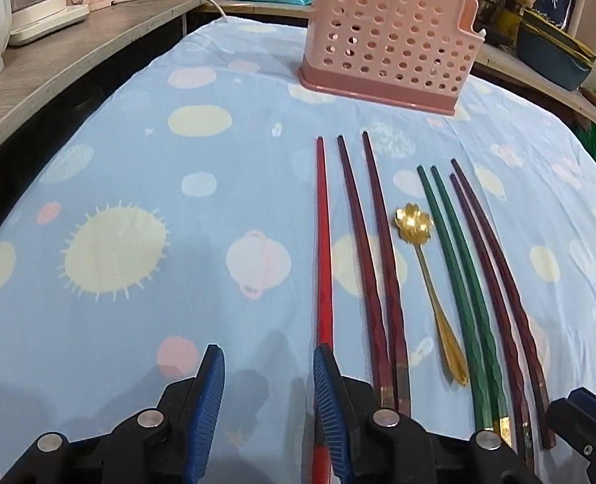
How far is the spot at pixel [130, 180] from me, looking through this camera?
about 8.4 in
depth of the spot at pixel [395, 27]
about 10.9 in
How far off is the spot at pixel [195, 387] from whoever took this picture?
about 3.5 in
